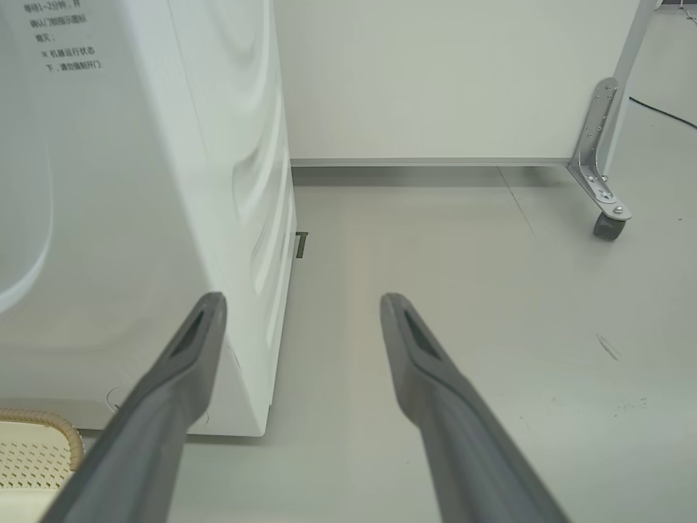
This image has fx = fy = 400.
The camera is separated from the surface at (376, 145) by 0.83 meters.
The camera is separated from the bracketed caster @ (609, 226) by 0.77 meters.
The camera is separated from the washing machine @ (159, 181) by 0.23 meters.
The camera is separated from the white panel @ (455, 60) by 0.73 meters.
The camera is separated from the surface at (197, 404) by 0.08 meters.
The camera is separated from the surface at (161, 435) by 0.07 meters.
